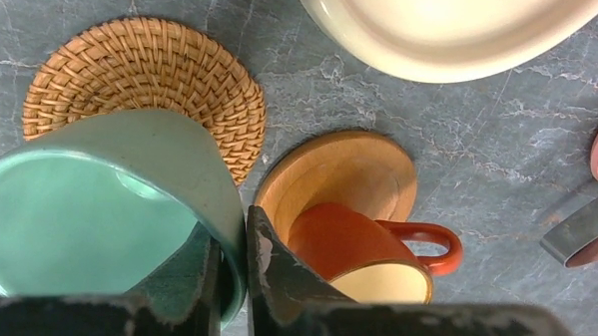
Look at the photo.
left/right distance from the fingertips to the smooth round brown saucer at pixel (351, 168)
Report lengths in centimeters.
right 6 centimeters
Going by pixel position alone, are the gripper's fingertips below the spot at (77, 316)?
no
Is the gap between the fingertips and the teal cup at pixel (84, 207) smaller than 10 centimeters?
yes
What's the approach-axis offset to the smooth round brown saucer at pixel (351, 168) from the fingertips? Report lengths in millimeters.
54 millimeters
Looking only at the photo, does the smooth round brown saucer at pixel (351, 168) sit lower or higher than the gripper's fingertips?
higher
